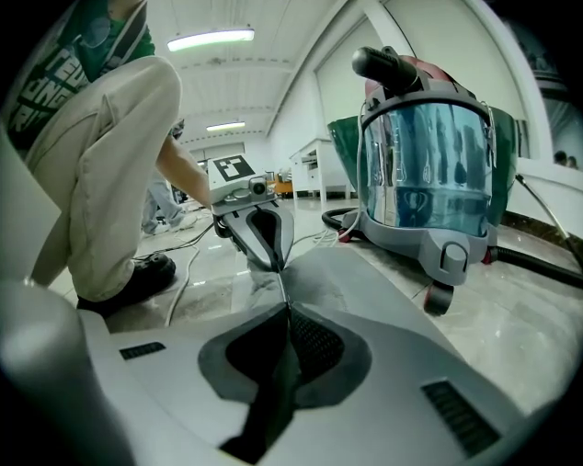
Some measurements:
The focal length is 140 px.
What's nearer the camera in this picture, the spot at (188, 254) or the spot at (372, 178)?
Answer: The spot at (372, 178)
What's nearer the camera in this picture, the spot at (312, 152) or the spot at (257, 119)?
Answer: The spot at (312, 152)
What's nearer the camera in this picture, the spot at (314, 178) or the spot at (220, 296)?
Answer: The spot at (220, 296)
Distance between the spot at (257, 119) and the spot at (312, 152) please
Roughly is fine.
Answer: 3868 millimetres
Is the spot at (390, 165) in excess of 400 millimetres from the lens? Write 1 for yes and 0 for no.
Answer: 0
